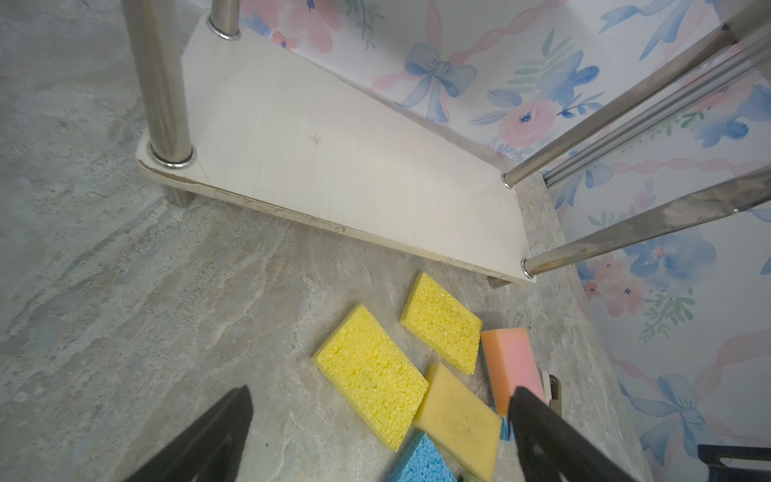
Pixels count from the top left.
Question: Please check if the bright yellow sponge at x=360, y=358's width goes beyond 37 mm.
Answer: yes

Question: How long is the bright yellow sponge at x=360, y=358, as best you can tell? Give it in millimeters.
Answer: Around 122 mm, longest side.

